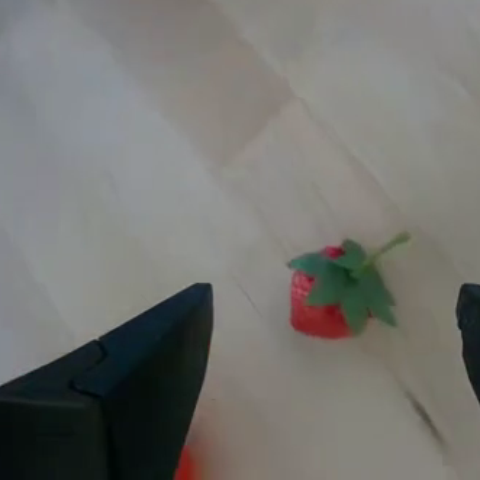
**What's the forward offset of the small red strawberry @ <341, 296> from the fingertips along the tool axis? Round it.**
Approx. 4 centimetres

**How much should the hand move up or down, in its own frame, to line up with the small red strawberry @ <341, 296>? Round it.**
Down by 2 centimetres

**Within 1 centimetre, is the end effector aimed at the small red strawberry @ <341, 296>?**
No

